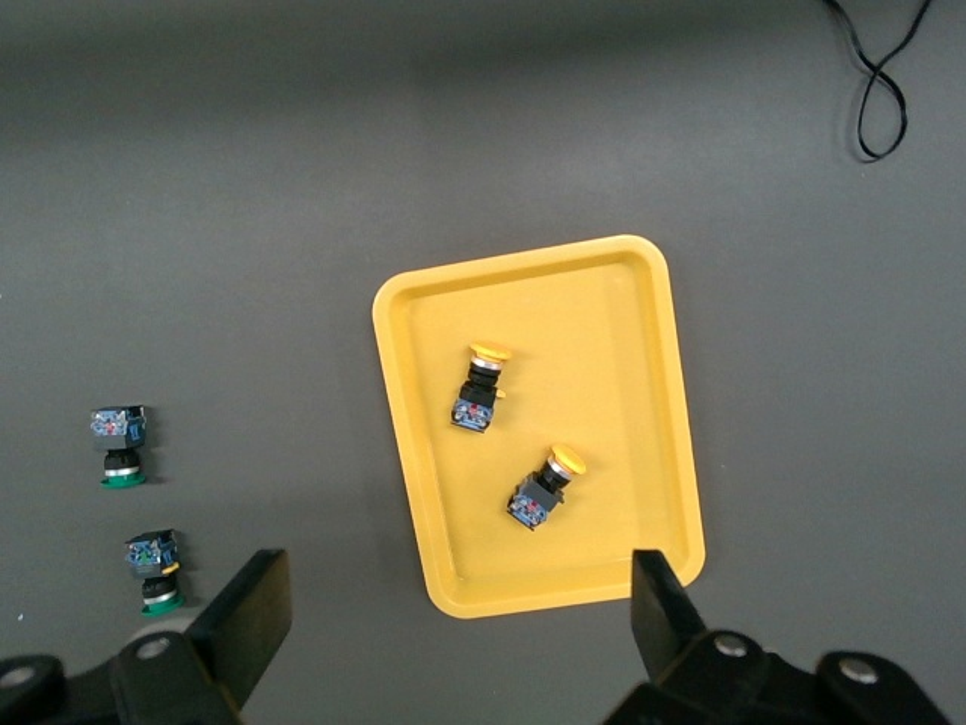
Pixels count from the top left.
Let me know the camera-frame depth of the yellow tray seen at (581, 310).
~54.0 cm
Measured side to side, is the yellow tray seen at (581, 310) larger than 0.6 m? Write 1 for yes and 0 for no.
0
